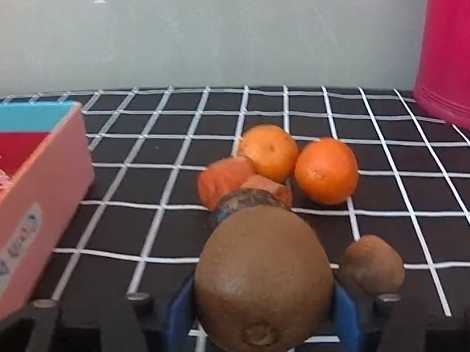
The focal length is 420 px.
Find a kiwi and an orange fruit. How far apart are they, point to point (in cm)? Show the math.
Kiwi: at (262, 275), depth ~ 10.8 cm
Orange fruit: at (325, 168), depth ~ 23.9 cm
Offset in the image plane ~ 4.7 cm
Depth offset = 23.9 - 10.8 = 13.1 cm
Straight-line distance = sqrt(offset in the image plane**2 + depth offset**2) = sqrt(4.7**2 + 13.1**2) = 13.9 cm
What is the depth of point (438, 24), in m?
0.347
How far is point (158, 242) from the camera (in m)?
0.228
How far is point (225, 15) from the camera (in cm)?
42.2
